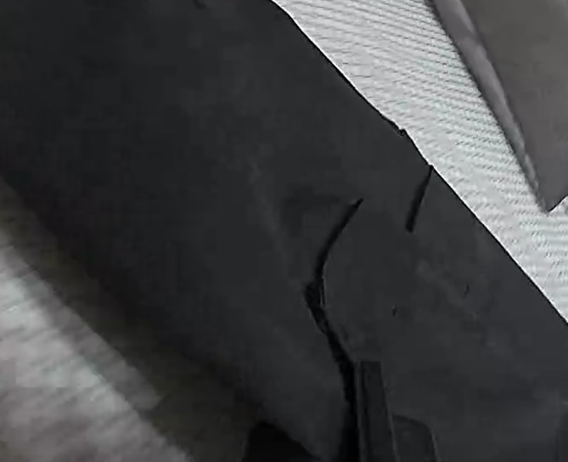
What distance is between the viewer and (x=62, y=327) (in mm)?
153

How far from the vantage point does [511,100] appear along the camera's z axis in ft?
1.271

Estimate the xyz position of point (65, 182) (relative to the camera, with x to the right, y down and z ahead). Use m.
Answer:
(-0.066, -0.015, 0.149)

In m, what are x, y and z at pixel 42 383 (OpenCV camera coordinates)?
(-0.068, 0.041, 0.130)

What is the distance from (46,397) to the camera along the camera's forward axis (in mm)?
129

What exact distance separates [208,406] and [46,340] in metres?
0.057

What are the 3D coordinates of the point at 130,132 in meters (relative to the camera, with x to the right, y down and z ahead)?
(-0.050, -0.031, 0.161)

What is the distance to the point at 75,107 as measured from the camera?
155mm

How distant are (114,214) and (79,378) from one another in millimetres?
51

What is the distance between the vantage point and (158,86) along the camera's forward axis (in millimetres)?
175

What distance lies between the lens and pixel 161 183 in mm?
159

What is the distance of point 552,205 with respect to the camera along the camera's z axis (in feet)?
1.233

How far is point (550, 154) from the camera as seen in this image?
0.384 m

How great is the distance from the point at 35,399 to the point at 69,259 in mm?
53

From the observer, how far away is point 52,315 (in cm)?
15.3

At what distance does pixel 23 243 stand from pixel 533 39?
43.2 centimetres

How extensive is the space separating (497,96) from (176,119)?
30.7 cm

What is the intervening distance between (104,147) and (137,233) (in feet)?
0.098
